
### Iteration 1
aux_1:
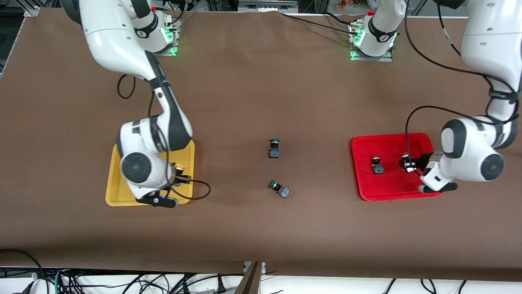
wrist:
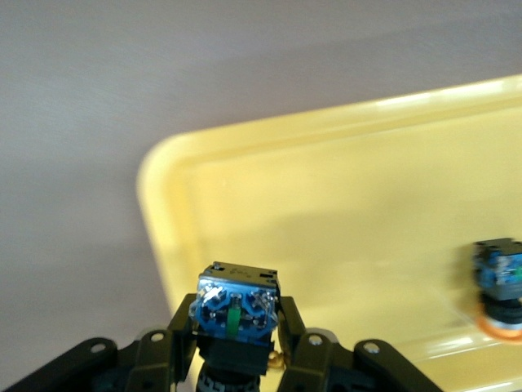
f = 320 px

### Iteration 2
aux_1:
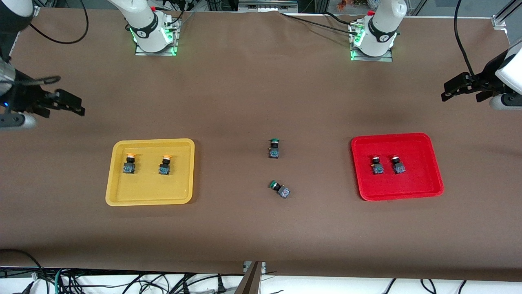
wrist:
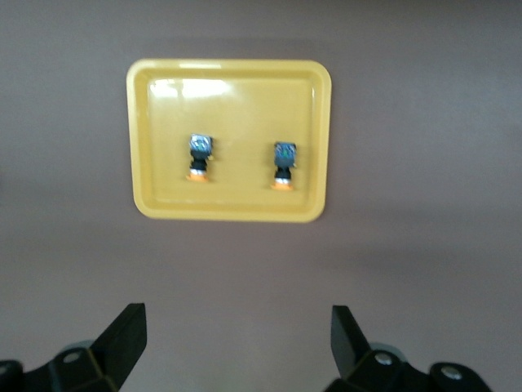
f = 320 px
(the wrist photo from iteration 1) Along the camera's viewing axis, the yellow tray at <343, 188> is 9.5 inches out.
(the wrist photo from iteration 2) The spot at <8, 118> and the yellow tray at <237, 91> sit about 16.4 inches from each other.
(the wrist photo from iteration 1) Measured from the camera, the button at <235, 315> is 4.9 inches away.
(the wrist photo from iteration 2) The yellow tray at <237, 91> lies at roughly 21.2 inches from the camera.
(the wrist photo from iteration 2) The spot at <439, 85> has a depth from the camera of 20.6 inches.
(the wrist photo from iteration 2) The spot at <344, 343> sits 5.0 inches from the camera.
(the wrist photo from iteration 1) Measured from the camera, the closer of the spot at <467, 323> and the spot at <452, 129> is the spot at <452, 129>.
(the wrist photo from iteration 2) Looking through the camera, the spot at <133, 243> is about 23.7 inches away.
